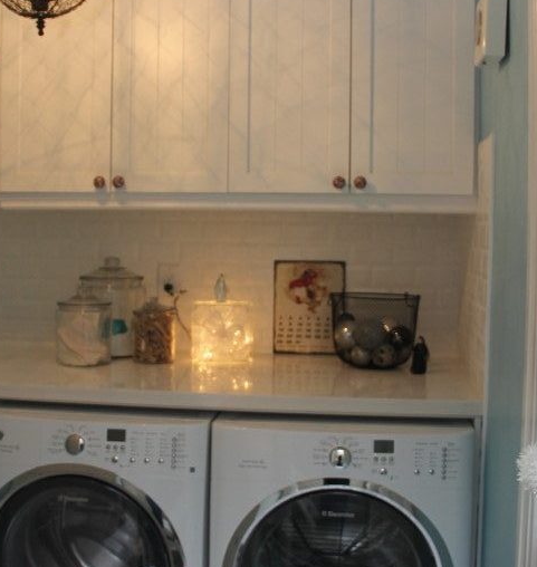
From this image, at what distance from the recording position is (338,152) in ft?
7.22

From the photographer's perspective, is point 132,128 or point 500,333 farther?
point 132,128

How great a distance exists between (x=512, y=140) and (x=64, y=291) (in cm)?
163

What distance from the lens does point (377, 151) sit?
7.20ft

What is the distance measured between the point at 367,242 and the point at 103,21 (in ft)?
3.54

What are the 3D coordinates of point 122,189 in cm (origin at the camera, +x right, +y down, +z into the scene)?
(-43, -28, 228)

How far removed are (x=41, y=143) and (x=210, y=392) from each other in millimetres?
903

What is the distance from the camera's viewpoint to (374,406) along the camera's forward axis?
1.99 meters

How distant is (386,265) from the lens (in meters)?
2.59

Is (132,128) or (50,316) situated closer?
(132,128)

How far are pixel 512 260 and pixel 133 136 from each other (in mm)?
1143

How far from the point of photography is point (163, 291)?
265 cm

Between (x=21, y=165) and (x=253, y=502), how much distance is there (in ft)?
3.89

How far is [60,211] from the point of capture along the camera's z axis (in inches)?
106

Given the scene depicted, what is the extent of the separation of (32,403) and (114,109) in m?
0.87

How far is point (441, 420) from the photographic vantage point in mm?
2043

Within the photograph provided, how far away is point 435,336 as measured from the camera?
2.58m

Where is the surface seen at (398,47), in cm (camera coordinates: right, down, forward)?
(36, -66, 218)

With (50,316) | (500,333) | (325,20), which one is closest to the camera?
(500,333)

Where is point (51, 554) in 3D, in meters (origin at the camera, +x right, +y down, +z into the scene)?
(-0.56, 0.70, 2.04)

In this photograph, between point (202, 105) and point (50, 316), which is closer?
point (202, 105)

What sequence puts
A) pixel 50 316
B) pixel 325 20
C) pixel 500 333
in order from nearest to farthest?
pixel 500 333
pixel 325 20
pixel 50 316

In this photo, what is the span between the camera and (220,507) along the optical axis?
1.97 meters
